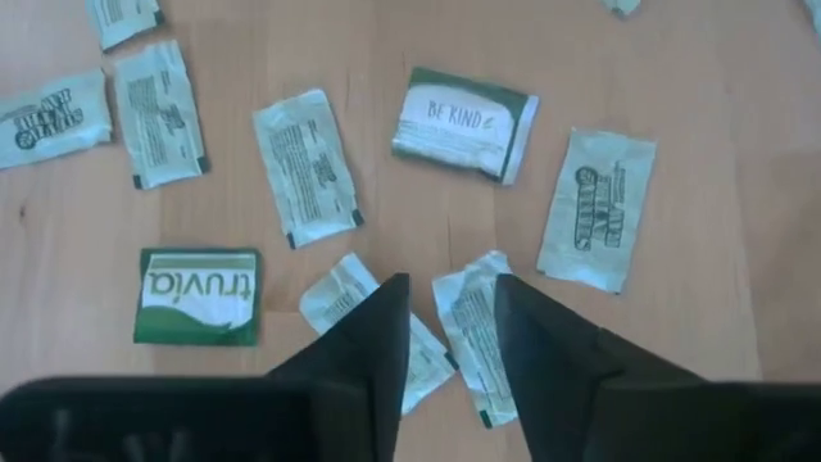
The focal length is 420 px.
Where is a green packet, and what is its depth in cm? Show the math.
Pixel: (198, 307)
Endpoints: (140, 297), (259, 297)
Size in the image = 259 - 140 = 119 px
Physical size: about 5.0 cm
Distance = focal length * physical size / size in the image = 420 * 5.0 / 119 = 17.6 cm
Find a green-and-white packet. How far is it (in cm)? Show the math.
Pixel: (466, 288)
Endpoints: (466, 266), (516, 417)
Size in the image = sqrt((516 - 466)^2 + (417 - 266)^2) = 159 px
Physical size: about 6.0 cm
Distance = focal length * physical size / size in the image = 420 * 6.0 / 159 = 15.8 cm
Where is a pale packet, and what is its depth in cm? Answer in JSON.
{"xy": [55, 119], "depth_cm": 18.5}
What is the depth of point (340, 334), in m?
0.070
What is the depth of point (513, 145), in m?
0.167
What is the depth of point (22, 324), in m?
0.178
